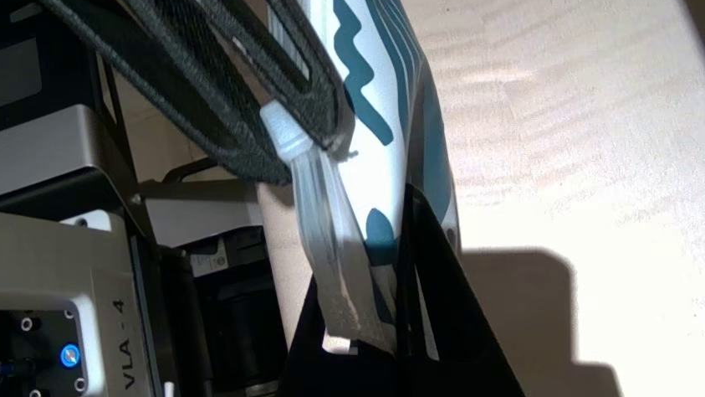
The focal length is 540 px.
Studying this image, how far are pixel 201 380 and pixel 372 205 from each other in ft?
1.446

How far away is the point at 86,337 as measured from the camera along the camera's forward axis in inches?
13.01

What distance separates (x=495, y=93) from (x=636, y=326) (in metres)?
0.110

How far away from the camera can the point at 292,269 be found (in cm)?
24.4

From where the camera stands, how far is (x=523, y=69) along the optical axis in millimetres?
238

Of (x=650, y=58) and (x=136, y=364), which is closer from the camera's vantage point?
(x=650, y=58)

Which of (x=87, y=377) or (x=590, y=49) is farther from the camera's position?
(x=87, y=377)

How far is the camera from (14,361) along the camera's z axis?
38.1 centimetres

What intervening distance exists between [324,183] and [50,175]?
37.9cm

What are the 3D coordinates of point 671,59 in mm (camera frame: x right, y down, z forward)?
(131, -57, 225)

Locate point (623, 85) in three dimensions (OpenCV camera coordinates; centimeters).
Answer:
(11.2, -4.7, 22.7)

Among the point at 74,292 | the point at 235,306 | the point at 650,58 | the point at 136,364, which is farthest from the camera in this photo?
the point at 235,306

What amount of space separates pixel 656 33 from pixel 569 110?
0.156 ft

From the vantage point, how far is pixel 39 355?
393 millimetres

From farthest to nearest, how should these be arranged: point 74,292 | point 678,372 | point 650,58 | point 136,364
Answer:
point 136,364 > point 74,292 > point 650,58 > point 678,372

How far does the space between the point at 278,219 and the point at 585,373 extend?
14.4 cm

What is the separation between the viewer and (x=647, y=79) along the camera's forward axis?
0.225m

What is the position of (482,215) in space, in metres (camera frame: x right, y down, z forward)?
(0.055, 0.007, 0.231)

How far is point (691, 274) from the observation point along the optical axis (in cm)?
20.9

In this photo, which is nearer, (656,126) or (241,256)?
(656,126)

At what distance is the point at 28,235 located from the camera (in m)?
0.297

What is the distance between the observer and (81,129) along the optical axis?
398 millimetres
